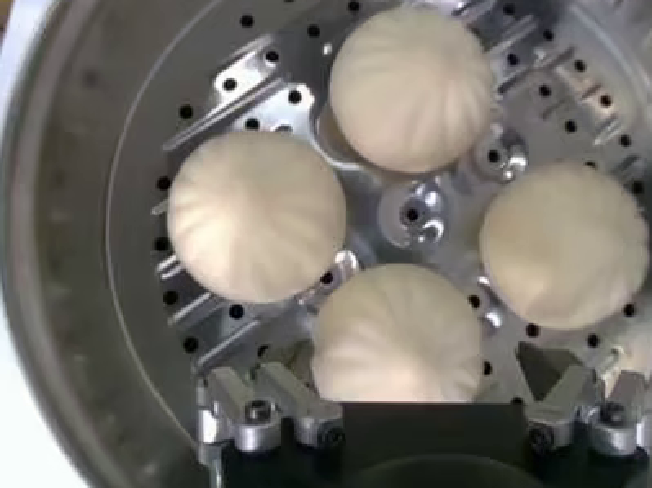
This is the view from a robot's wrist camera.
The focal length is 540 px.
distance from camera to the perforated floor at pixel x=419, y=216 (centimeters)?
Around 26.0 centimeters.
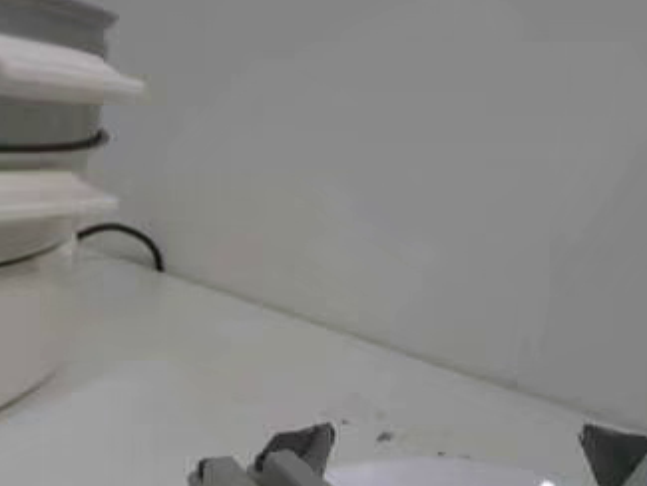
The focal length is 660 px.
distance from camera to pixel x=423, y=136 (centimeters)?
Around 54.7 centimeters.
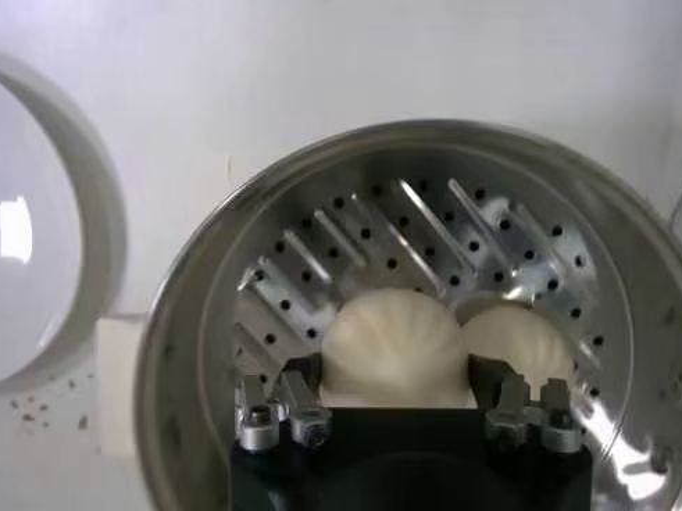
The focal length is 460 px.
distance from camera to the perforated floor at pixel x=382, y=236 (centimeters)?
Around 28.2 centimeters.
